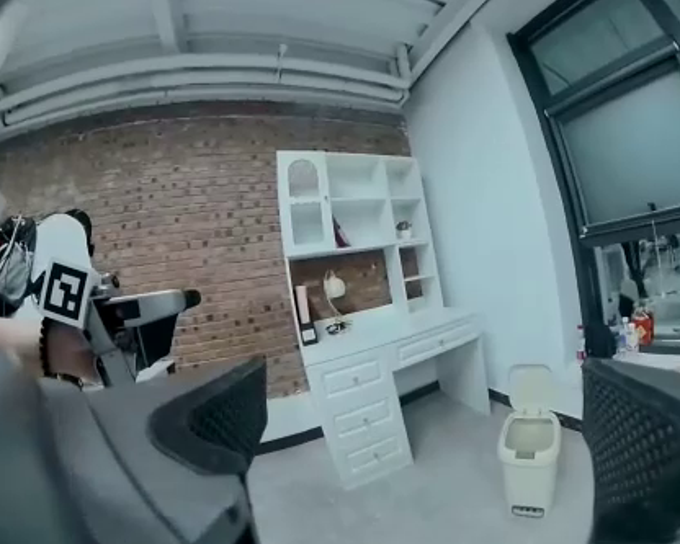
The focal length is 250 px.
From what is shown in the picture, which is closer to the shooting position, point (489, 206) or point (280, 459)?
point (489, 206)

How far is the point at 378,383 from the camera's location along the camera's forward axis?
3.905 feet

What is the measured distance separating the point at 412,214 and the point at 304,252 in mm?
912

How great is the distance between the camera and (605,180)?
0.758 m

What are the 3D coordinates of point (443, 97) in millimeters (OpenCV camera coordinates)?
(728, -1367, 1516)

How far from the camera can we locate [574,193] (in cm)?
92.2

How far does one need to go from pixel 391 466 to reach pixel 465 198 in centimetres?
173.9

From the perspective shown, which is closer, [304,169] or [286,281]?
[304,169]

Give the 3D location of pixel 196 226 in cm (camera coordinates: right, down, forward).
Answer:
(-100.0, -29.1, 169.2)

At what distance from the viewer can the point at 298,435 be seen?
5.294 ft

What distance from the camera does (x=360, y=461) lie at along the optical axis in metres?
1.144

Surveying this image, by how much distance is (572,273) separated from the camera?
95.7 centimetres

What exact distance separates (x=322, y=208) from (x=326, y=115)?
1.018 metres

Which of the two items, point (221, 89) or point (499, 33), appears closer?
point (499, 33)

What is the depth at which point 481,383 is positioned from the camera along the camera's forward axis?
1.378 m

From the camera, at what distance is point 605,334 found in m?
0.723

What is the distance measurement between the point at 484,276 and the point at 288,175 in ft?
4.716

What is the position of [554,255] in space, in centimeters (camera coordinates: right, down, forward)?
(105.5, -6.2, 92.2)

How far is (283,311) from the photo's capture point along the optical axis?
1.782 meters

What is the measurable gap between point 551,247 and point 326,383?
128.8 cm

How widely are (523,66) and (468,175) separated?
0.881m
